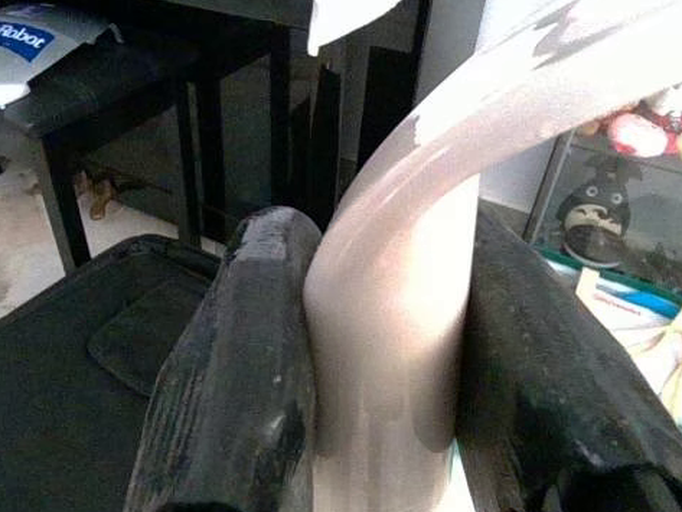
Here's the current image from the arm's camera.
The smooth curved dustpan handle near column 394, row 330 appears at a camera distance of 0.065 m.
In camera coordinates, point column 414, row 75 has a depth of 0.771 m.
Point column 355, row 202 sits 0.062 m from the camera.
